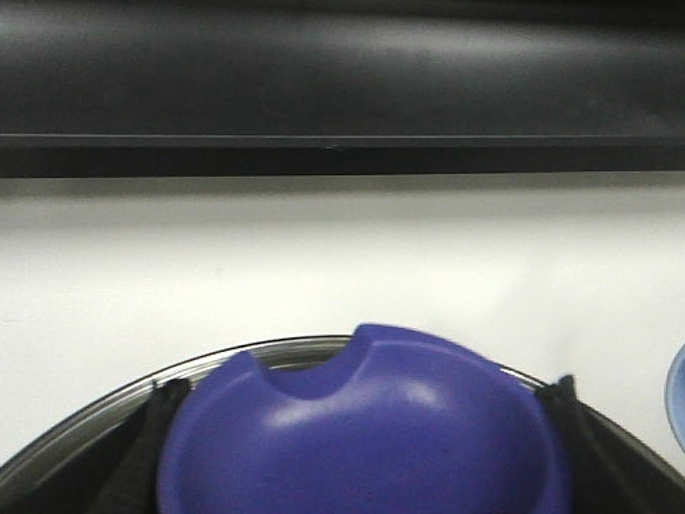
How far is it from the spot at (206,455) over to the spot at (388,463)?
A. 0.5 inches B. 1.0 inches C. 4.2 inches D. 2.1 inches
B.
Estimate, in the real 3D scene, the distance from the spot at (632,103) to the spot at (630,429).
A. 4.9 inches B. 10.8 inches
B.
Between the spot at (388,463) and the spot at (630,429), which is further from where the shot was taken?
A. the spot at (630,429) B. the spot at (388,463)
A.
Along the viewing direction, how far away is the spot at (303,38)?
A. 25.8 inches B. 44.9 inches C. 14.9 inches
C.
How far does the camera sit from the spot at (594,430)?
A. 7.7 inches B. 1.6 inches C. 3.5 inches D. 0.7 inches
C.
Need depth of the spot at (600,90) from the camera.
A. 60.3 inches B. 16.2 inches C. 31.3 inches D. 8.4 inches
B.
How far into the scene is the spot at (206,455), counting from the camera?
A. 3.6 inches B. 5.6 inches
A.
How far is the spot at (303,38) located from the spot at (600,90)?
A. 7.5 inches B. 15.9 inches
A.
